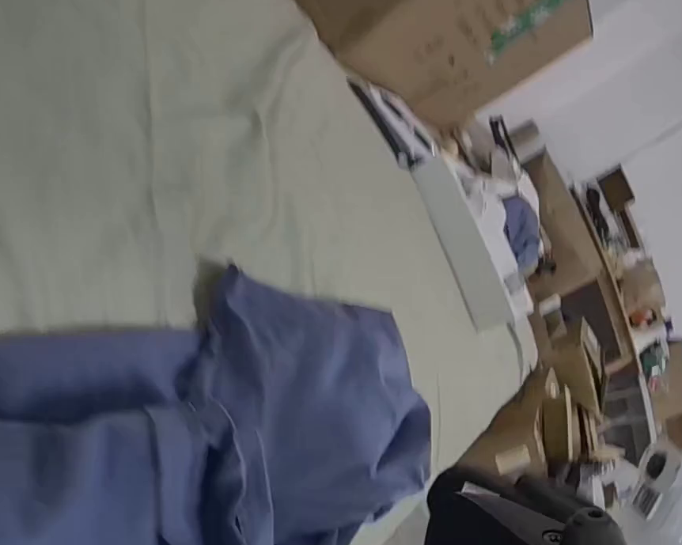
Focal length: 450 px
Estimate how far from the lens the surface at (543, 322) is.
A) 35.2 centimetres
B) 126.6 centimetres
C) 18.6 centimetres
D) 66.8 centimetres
B)
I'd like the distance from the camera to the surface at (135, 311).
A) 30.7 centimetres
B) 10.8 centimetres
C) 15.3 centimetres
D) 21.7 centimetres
D)
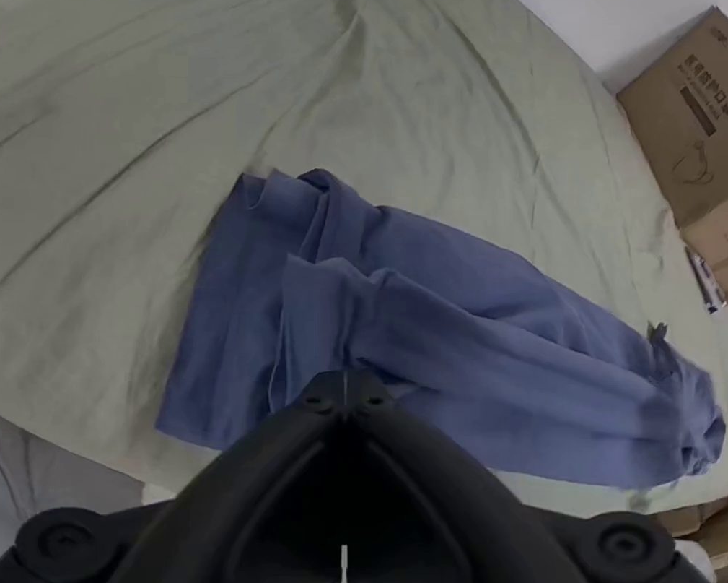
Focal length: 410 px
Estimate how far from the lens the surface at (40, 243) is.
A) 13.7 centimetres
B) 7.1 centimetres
A)
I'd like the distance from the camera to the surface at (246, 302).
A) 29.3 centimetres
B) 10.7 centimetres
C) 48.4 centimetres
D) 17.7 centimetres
D)
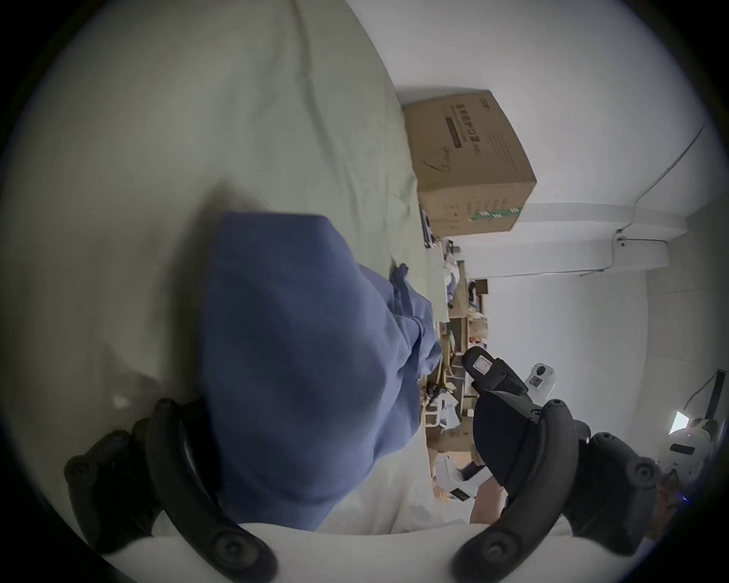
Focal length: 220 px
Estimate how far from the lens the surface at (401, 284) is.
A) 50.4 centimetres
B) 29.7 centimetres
B)
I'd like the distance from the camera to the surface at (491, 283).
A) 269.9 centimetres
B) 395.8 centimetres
A)
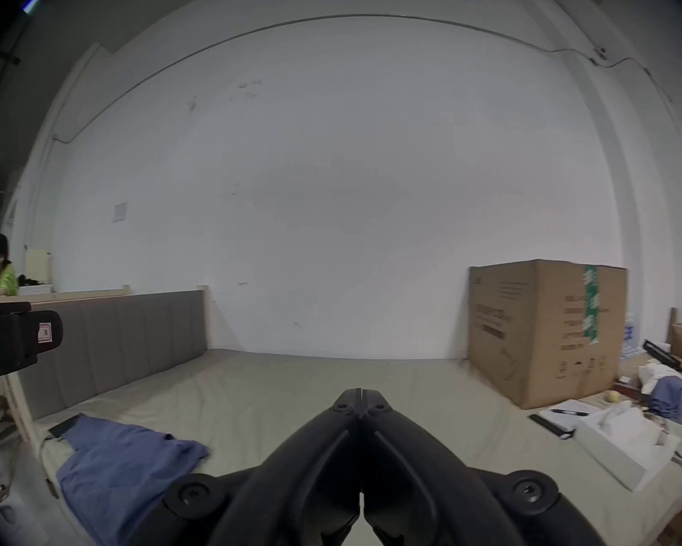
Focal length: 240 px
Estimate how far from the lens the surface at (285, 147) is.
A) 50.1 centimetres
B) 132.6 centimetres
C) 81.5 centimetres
B)
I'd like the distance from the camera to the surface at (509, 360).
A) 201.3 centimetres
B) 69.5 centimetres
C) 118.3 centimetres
B)
